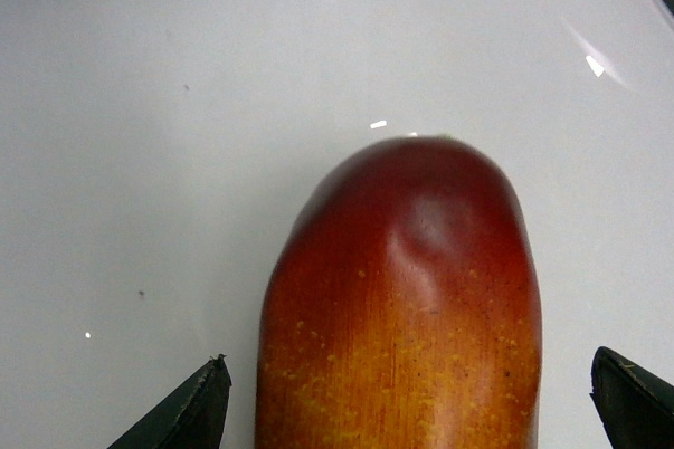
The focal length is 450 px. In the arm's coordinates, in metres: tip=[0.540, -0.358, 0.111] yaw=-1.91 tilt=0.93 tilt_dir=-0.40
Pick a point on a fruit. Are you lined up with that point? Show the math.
Fruit: pixel (400, 352)
Spot straight below the gripper: (407, 363)
Error right in the image ≈ -0.004 m
Error up in the image ≈ -0.003 m
Image right, in the arm's axes = (cos(yaw), sin(yaw)) = (cos(-1.91), sin(-1.91)) = (-0.333, -0.943)
Image up, in the arm's axes = (-sin(yaw), cos(yaw)) = (0.943, -0.333)
Move = error right · image right + error up · image up = -0.004 · (-0.333, -0.943) + (-0.003) · (0.943, -0.333) = (-0.001, 0.005) m
Goal = tip + move = (0.540, -0.358) + (-0.001, 0.005) = (0.539, -0.353) m
Distance to move = √((-0.001)² + 0.005²) = 0.005 m
Lined up (within 0.02 m)? 0.005 < 0.02, so yes
